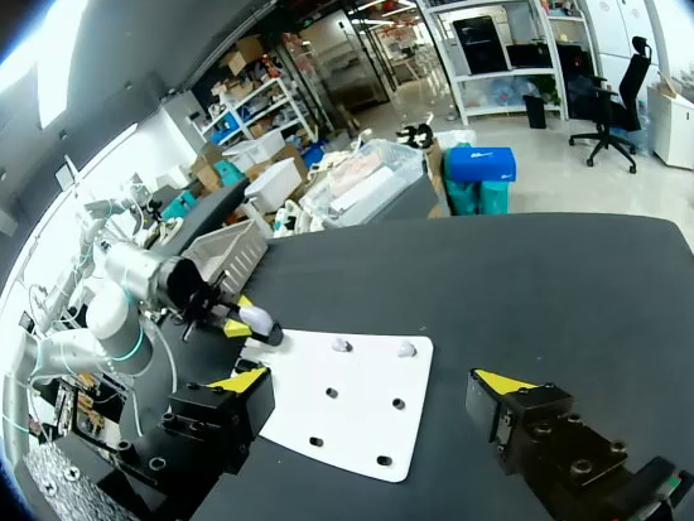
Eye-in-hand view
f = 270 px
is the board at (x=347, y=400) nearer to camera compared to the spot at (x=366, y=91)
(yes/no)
Yes
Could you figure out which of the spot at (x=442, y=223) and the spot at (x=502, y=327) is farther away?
The spot at (x=442, y=223)
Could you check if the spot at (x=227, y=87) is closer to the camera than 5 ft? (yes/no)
No
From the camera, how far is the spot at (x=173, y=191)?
12.6 ft
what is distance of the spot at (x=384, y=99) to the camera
14.8 ft
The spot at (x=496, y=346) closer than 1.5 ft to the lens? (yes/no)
Yes
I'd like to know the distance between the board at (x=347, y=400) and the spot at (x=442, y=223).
1.0 ft
